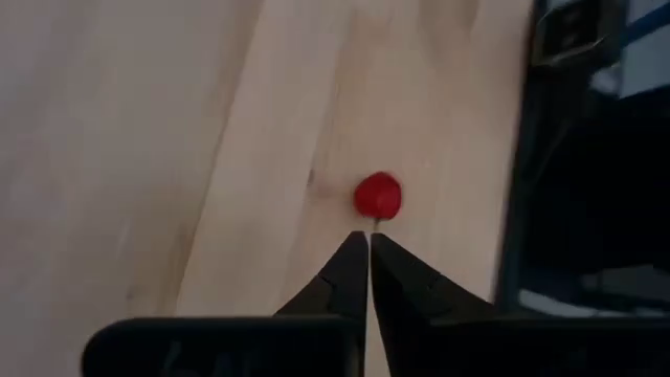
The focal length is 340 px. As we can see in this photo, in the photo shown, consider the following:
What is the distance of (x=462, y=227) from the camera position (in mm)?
243

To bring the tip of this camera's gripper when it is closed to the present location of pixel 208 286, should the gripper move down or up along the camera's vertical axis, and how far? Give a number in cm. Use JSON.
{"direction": "down", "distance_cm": 2.6}

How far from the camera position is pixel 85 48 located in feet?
0.471

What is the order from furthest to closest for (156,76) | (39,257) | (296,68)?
(296,68) > (156,76) > (39,257)

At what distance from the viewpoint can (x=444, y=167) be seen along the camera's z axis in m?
0.238

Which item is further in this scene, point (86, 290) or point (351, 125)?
point (351, 125)

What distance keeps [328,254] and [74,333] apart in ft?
0.389

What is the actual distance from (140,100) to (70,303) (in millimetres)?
91

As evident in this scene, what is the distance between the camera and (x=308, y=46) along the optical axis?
0.193 m

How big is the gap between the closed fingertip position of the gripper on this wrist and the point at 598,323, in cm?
7.7

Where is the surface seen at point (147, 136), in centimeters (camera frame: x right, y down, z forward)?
(-8.6, -2.5, 15.3)

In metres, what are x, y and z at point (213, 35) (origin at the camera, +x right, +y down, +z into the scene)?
(-0.062, -0.079, 0.169)

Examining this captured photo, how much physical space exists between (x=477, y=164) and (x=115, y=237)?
232 millimetres

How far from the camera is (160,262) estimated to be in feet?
0.502

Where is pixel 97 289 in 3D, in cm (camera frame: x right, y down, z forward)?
(-10.1, 4.1, 14.2)

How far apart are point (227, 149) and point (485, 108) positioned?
0.197 metres

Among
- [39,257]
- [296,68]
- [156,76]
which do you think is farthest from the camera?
[296,68]

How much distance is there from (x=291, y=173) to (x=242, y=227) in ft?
0.128

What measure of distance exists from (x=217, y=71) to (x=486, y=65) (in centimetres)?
20.4

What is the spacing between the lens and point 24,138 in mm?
133

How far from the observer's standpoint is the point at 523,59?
0.286 m

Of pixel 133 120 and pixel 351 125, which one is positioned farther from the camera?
pixel 351 125

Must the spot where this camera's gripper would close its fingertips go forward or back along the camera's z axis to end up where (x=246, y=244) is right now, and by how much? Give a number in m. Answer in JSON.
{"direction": "forward", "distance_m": 0.062}

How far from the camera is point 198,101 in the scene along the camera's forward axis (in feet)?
0.539

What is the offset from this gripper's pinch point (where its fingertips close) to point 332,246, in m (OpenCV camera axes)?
(-0.013, 0.012, 0.085)

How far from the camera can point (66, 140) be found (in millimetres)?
139

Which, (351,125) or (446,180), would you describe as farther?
(446,180)
